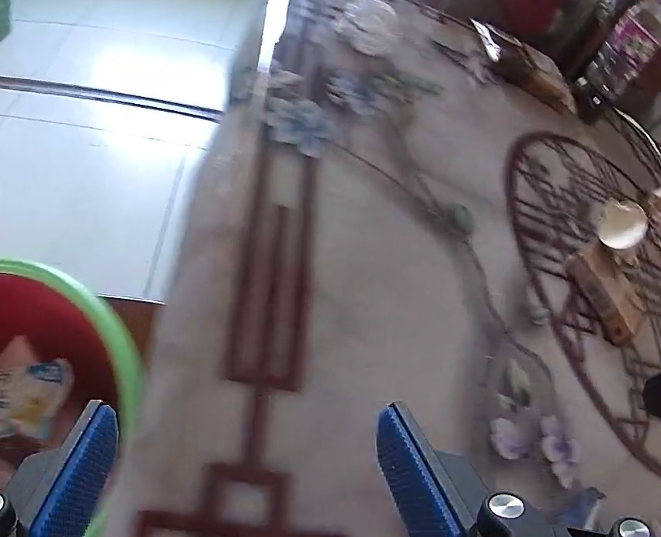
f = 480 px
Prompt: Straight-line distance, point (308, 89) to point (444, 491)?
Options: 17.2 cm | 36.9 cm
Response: 36.9 cm

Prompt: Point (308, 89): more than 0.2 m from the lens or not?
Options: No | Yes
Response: Yes

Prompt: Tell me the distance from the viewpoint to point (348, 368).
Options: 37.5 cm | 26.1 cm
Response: 26.1 cm

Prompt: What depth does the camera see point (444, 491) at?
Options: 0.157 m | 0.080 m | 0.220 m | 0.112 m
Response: 0.080 m

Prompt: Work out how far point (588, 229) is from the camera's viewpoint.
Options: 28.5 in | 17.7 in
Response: 17.7 in

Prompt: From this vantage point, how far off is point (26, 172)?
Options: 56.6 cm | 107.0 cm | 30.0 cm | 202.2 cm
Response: 107.0 cm

